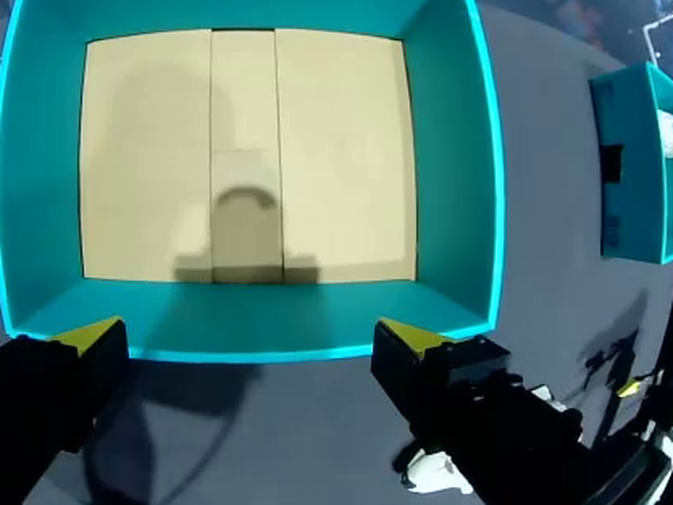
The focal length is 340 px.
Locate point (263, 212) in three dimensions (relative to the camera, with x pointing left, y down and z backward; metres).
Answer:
(0.070, -0.039, -0.323)

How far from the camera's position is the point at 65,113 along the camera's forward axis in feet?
0.752

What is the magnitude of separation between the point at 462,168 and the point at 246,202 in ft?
0.661

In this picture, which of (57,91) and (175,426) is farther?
(175,426)

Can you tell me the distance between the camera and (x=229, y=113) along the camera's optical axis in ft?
0.980

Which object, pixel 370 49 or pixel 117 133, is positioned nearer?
pixel 117 133

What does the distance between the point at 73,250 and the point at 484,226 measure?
37.6 centimetres

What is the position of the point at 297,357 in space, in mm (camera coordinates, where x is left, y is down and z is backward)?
(22, 67, -210)

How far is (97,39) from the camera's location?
24.4cm

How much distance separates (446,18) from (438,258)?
22.3 centimetres

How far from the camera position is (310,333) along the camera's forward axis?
0.773 feet

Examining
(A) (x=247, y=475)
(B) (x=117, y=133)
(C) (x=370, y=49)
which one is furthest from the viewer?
(A) (x=247, y=475)

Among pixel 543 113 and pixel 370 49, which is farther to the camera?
pixel 543 113

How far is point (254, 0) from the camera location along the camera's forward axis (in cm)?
23.9

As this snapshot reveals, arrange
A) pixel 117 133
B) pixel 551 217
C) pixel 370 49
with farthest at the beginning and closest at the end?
pixel 551 217
pixel 370 49
pixel 117 133

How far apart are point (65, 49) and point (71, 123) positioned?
7.9 cm

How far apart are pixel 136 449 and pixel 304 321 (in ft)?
1.040

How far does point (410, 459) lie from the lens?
0.427 m

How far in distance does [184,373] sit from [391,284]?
0.240 m

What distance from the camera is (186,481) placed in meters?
0.359

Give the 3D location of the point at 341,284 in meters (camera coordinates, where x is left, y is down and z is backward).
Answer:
(-0.005, 0.033, -0.346)

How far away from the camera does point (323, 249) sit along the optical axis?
0.342 meters

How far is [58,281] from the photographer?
0.239 meters
